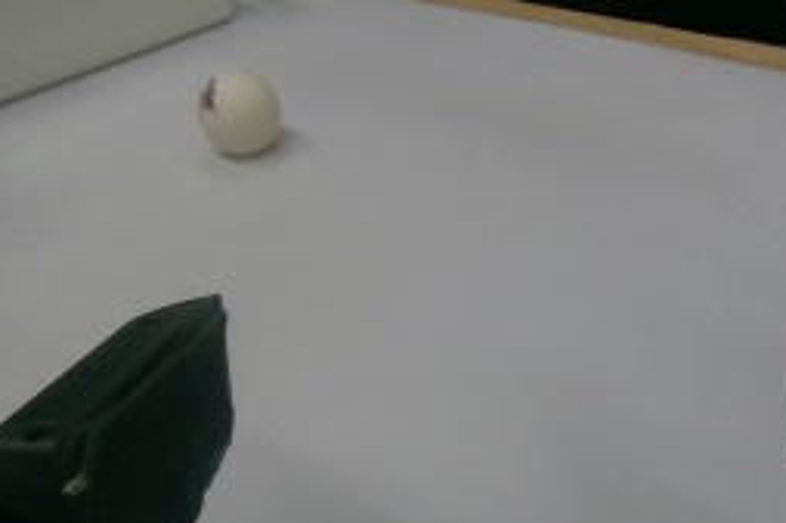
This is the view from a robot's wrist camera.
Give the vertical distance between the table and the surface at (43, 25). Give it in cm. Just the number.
3.7
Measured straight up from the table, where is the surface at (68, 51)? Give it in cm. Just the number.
1.8
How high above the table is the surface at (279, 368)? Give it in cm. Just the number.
0.0
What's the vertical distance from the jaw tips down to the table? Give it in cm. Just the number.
8.3
